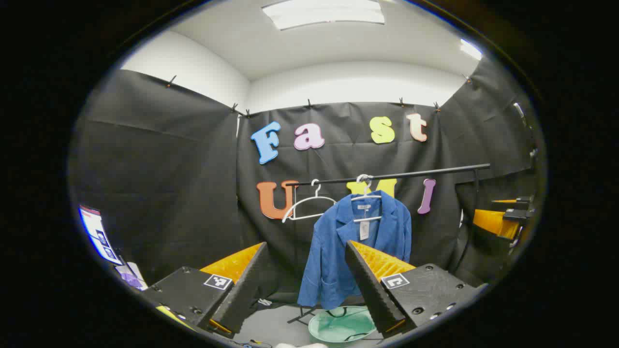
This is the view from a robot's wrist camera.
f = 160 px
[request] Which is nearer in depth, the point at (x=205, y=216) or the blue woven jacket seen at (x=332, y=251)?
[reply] The blue woven jacket seen at (x=332, y=251)
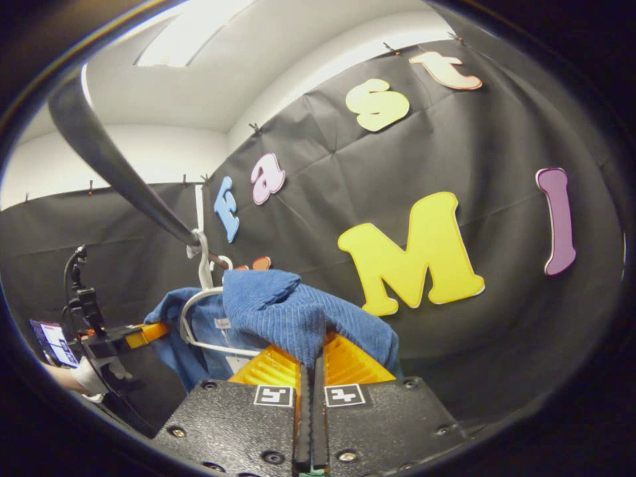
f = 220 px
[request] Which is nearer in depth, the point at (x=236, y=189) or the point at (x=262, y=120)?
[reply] The point at (x=236, y=189)
